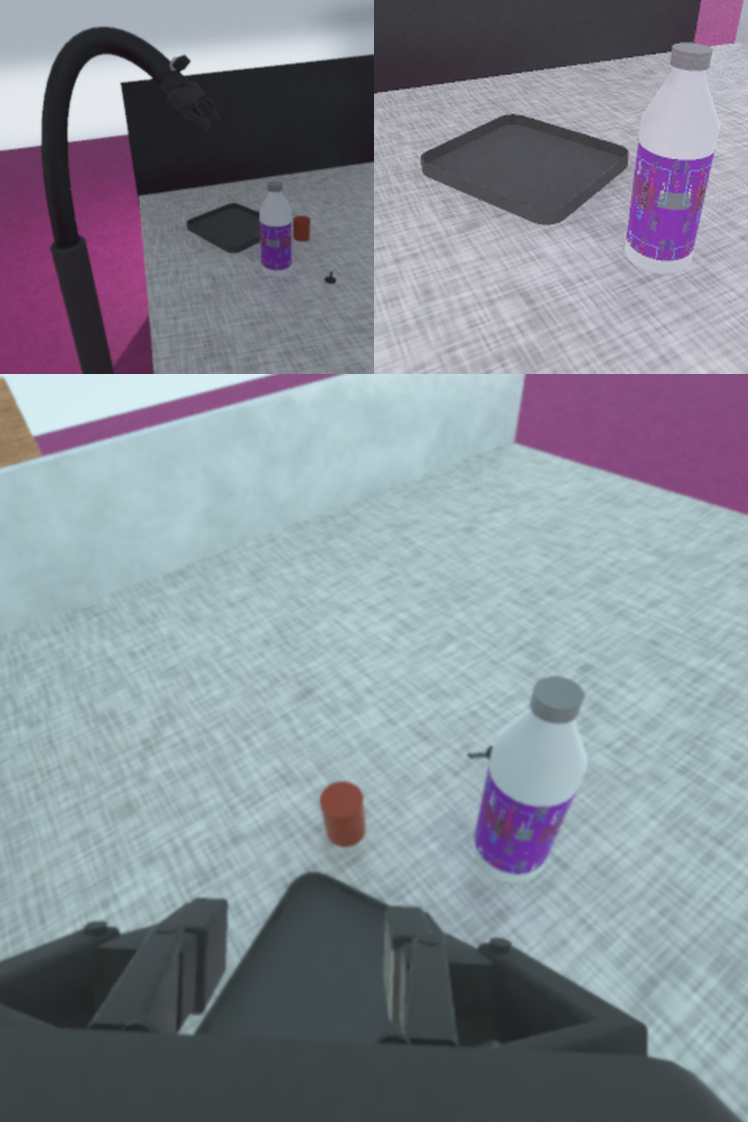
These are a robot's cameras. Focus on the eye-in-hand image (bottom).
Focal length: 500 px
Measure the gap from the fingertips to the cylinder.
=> ~30.3 centimetres
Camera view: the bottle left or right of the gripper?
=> right
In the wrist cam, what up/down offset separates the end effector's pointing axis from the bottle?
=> up by 2.1 centimetres
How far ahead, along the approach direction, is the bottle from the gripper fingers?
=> ~20.6 centimetres
